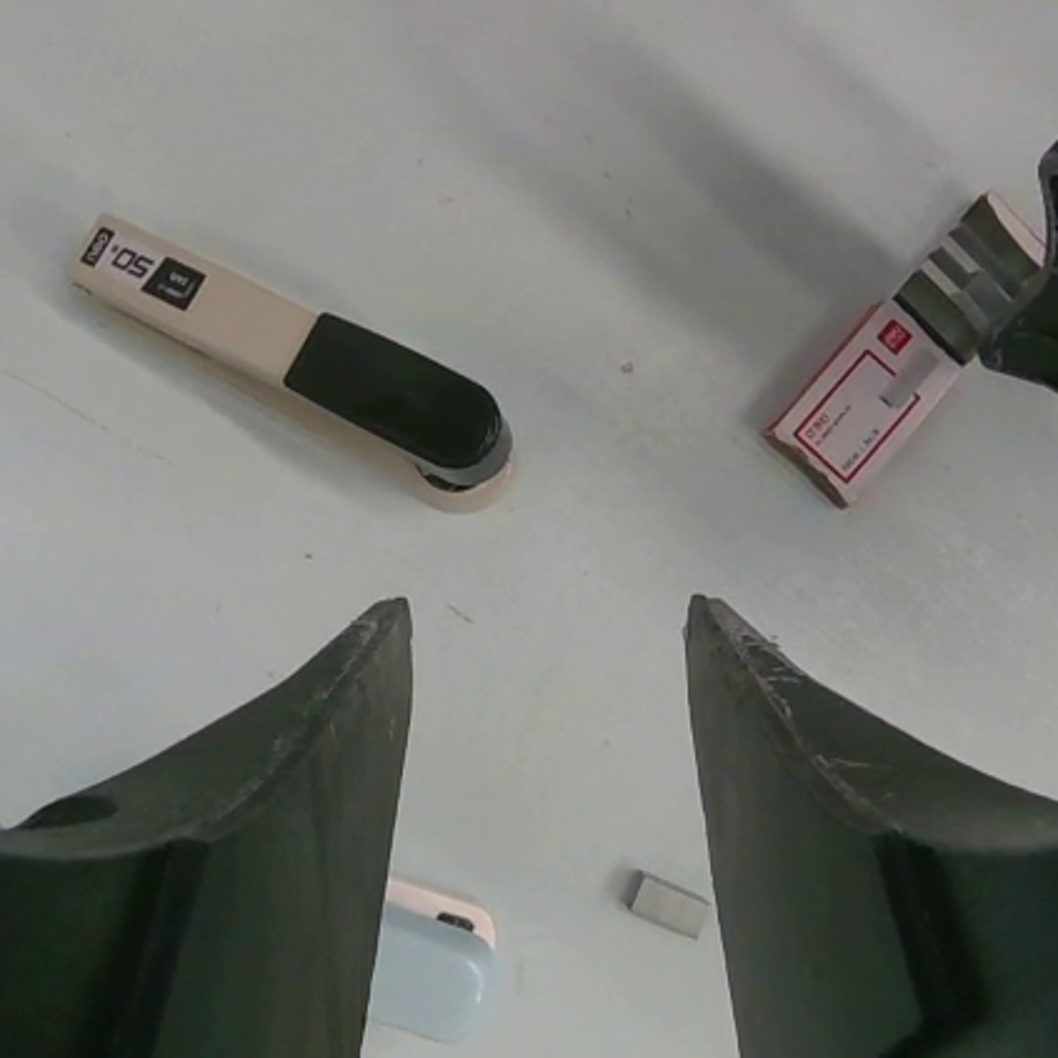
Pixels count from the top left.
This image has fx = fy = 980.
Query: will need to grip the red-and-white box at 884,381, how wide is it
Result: About 39 millimetres.
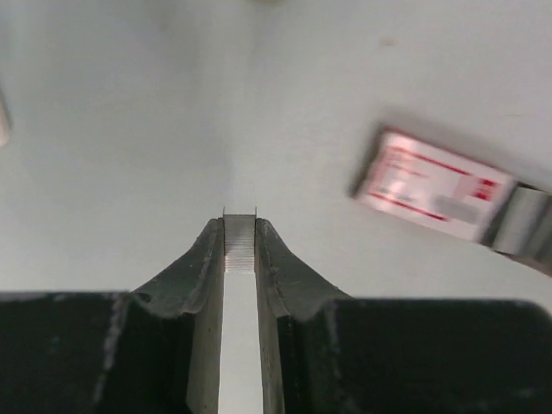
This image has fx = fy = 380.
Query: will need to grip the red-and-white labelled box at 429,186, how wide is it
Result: About 38 millimetres.
